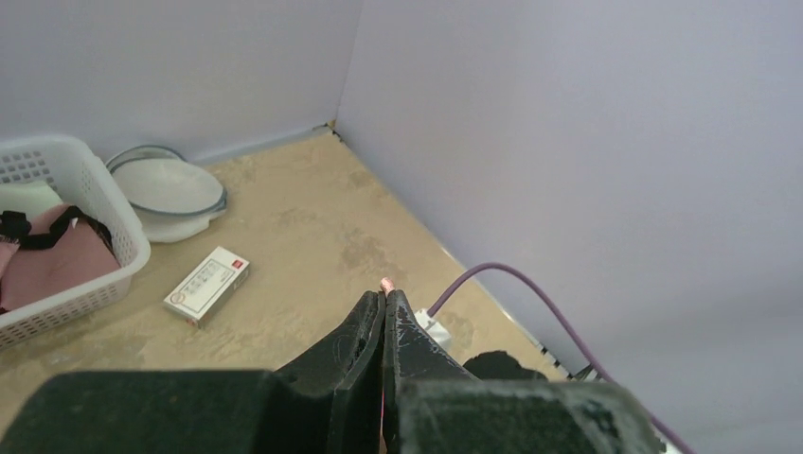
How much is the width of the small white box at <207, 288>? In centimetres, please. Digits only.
6.1
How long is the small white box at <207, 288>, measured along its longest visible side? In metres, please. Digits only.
0.110
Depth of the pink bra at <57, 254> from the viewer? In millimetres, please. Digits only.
479
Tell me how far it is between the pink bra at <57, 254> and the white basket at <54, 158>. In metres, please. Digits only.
0.168
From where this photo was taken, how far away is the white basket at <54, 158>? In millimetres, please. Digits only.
559
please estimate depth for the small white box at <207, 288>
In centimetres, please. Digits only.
55.7
